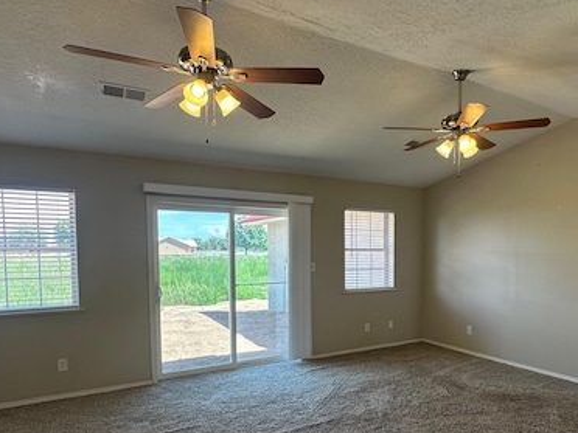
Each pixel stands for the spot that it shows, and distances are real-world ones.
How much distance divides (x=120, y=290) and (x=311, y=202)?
8.14 feet

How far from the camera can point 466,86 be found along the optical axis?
3.69m

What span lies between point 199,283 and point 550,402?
386 centimetres

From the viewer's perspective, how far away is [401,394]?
4.12 metres

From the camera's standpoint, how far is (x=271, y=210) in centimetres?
554

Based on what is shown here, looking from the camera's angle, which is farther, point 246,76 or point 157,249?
point 157,249

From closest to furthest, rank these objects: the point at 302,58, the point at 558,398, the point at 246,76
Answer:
the point at 246,76, the point at 302,58, the point at 558,398

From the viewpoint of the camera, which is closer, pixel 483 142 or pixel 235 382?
pixel 483 142

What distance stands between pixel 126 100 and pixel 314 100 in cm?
148

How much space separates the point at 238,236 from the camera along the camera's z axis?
5364 mm

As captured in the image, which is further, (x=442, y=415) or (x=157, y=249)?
(x=157, y=249)

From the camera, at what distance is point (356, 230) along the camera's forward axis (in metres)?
6.13

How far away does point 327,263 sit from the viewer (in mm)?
5813

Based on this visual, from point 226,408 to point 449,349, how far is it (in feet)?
11.3

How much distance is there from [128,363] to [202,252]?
143 centimetres

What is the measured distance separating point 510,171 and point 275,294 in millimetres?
3278

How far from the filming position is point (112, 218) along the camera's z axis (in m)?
4.66

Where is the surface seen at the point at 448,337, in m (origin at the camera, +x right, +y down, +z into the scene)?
(2.31, 1.77, 6.00)

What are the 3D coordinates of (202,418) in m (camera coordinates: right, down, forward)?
(-0.74, 1.77, 3.70)

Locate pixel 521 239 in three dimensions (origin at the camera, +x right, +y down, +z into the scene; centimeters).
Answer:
(281, 29, 506)

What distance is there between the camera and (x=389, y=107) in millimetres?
4056

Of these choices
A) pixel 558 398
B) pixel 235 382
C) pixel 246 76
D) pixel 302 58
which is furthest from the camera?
pixel 235 382

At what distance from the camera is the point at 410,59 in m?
3.24
